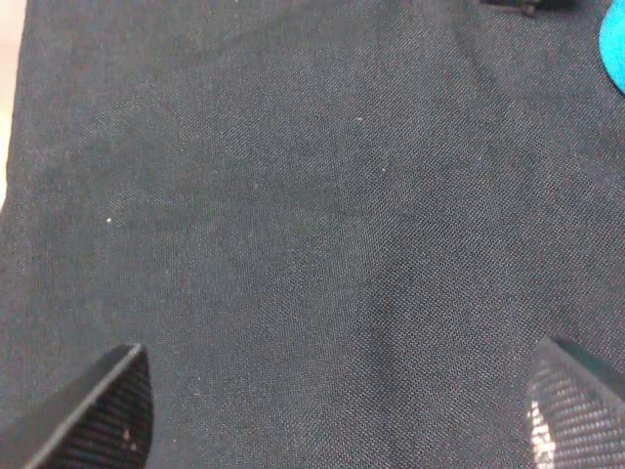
what depth is pixel (566, 236) at
Roughly is fine.
About 14 inches.
Checking: how far is pixel (449, 389) from my camera right now? Roughly is fine.
About 13 inches.
How much distance separates the camera from pixel (4, 166)? Roughly is fine.
About 16 inches.
Please tell me the depth of pixel (284, 21) as seen from the camera. Roughly is fine.
About 17 inches.
Please tell me the depth of pixel (104, 100) as seen from the camera. Roughly is fine.
About 16 inches.
